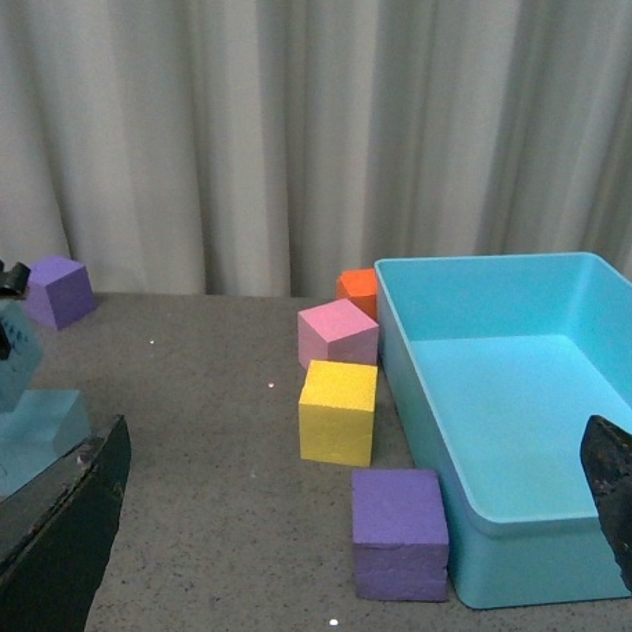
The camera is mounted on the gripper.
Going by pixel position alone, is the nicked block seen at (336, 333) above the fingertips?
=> yes
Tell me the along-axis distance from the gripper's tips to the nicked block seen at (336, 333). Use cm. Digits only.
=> 35.7
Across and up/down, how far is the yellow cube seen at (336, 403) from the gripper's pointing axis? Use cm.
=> right: 2.0, down: 20.8
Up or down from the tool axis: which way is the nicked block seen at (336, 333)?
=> down
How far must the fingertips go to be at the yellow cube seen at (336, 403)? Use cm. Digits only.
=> 33.1
